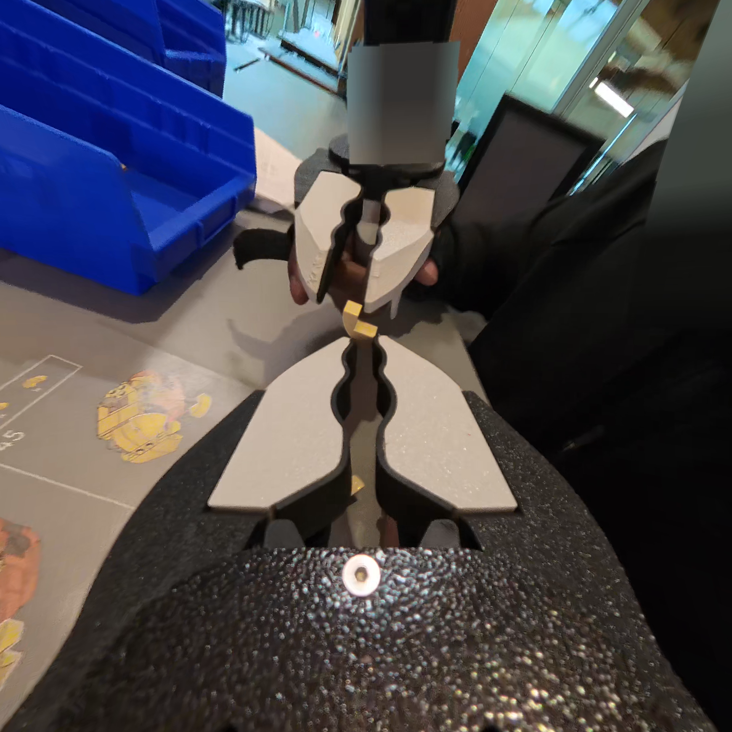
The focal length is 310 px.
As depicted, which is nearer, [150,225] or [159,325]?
[159,325]

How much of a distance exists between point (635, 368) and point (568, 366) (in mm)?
47

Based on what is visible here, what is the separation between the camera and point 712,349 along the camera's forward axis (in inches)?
7.59

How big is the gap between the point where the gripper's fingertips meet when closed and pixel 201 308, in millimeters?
177

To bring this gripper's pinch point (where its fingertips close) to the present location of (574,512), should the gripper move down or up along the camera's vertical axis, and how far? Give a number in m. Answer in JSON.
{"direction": "down", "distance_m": 0.040}

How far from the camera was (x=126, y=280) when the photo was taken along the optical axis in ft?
0.724

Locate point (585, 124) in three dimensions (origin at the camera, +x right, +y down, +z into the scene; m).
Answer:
(2.492, -2.739, 3.482)

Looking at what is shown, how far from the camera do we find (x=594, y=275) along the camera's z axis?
0.265 meters

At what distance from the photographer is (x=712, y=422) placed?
18.2 cm

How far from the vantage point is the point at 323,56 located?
136.02 inches

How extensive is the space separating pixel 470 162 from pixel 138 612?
0.975 m

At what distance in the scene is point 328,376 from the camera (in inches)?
3.95

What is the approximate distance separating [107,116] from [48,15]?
7.0cm

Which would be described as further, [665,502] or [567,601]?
[665,502]

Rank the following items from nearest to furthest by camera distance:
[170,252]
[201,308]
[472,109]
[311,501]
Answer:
1. [311,501]
2. [170,252]
3. [201,308]
4. [472,109]

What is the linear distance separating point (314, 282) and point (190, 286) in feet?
0.614

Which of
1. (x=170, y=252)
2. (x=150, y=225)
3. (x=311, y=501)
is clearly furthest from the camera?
(x=150, y=225)

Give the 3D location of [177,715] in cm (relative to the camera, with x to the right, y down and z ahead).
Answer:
(-2.2, 4.2, 3.6)

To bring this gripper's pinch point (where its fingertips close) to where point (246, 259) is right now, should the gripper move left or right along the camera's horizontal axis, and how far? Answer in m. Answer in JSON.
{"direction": "left", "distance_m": 0.079}

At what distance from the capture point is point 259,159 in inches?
15.65

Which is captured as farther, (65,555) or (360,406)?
(360,406)

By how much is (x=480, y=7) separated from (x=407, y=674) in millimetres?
1790

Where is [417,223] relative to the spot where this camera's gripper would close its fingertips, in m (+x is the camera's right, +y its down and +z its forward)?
(0.026, -0.060, 0.010)

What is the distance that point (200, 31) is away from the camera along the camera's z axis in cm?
50.9

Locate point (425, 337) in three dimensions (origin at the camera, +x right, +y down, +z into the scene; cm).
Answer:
(7.1, -3.4, 36.7)

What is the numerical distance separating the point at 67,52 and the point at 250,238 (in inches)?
11.85

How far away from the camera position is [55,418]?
16.0 centimetres
